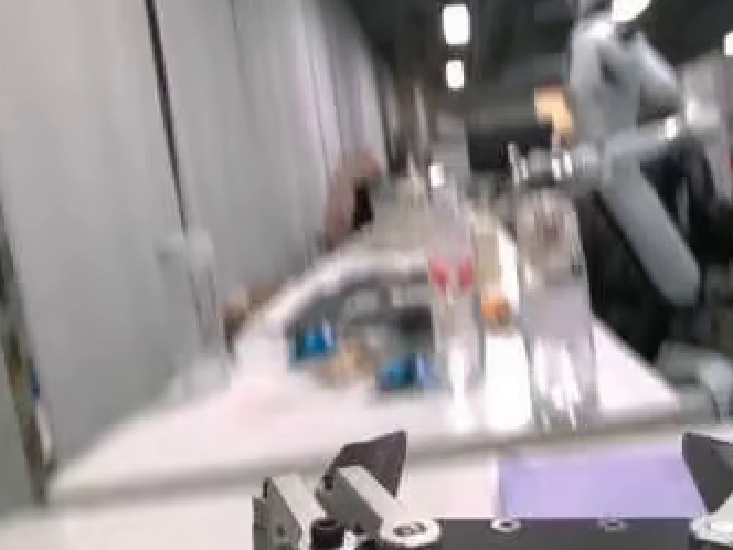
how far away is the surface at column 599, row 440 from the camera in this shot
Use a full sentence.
The camera depth at the surface at column 599, row 440 is 17.9 inches.
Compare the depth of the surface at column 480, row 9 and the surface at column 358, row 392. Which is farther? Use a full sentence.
Of the surface at column 480, row 9 and the surface at column 358, row 392, the one sitting further away is the surface at column 480, row 9.
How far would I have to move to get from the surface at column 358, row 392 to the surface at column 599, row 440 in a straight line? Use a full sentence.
Going straight from the surface at column 358, row 392 to the surface at column 599, row 440 covers 8.1 inches.
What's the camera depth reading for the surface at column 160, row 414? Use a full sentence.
The camera depth at the surface at column 160, row 414 is 24.3 inches.
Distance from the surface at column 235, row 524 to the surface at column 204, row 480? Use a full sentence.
The 3D distance between the surface at column 204, row 480 and the surface at column 235, row 524 comes to 2.5 inches.
